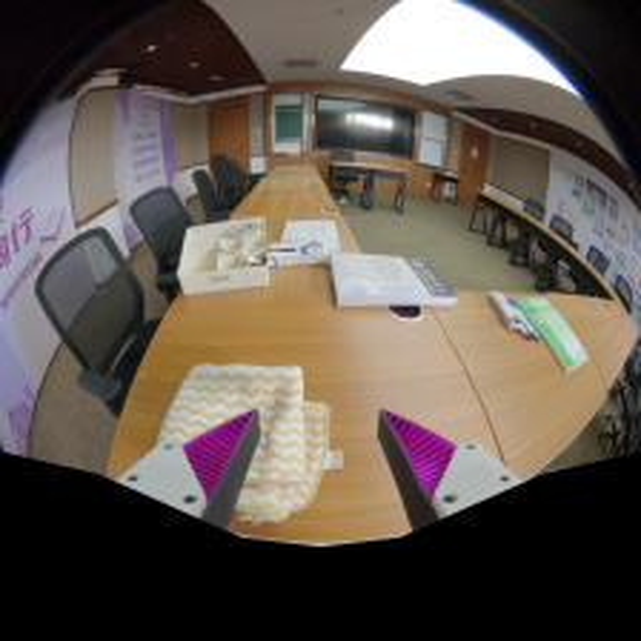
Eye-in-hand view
estimated depth of the spot at pixel (299, 155): 457 centimetres
estimated depth of the spot at pixel (178, 158): 345 centimetres
the spot at pixel (175, 144) or the spot at pixel (290, 510) in front: the spot at pixel (290, 510)
the spot at pixel (290, 510) / the spot at pixel (216, 141) distance: 608 centimetres
front-most of the spot at pixel (450, 175), the spot at pixel (216, 141): the spot at pixel (216, 141)
estimated depth of the spot at pixel (216, 167): 196 centimetres
point-to-point distance the spot at pixel (175, 144)–the spot at pixel (178, 158): 34 centimetres
